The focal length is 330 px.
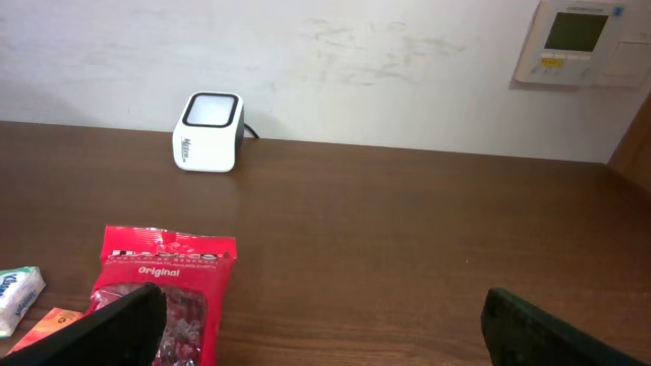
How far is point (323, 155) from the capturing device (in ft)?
1.90

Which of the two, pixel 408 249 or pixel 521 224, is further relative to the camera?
pixel 521 224

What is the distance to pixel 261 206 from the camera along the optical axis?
427 mm

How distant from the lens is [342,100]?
592mm

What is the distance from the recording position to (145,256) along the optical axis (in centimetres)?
27.3

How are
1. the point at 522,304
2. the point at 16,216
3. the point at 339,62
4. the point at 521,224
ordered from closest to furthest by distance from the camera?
1. the point at 522,304
2. the point at 16,216
3. the point at 521,224
4. the point at 339,62

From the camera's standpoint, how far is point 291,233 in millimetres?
385

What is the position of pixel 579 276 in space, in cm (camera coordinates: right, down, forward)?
(28.2, 10.3, 35.8)

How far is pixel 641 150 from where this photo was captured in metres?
0.59

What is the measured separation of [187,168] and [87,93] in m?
0.28

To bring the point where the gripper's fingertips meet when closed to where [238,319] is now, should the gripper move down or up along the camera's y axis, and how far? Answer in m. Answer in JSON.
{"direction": "down", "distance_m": 0.082}

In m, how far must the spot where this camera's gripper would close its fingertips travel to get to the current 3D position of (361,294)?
0.23

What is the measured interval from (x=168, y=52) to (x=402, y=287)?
520 millimetres

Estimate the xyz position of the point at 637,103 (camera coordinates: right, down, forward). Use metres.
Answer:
(0.568, -0.142, 0.591)

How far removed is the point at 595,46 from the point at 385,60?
0.35m

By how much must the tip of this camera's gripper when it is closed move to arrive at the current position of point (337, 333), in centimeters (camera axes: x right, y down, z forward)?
(1.2, 9.2, 18.0)

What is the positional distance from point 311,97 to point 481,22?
11.91 inches

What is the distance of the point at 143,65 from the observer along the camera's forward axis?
56.2 cm

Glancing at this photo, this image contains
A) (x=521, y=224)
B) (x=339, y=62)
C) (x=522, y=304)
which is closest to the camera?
(x=522, y=304)

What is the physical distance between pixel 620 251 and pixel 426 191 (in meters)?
0.24

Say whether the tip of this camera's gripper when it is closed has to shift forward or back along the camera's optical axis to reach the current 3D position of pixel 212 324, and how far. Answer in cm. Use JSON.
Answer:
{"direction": "forward", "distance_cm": 15.0}

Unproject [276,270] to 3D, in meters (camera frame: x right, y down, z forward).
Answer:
(-0.047, 0.090, 0.332)

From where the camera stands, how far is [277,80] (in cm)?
57.7

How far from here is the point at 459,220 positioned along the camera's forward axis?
0.43 m

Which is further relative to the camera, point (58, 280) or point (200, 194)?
point (200, 194)

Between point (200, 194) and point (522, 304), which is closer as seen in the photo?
point (522, 304)

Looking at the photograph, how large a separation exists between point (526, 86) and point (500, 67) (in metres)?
0.06
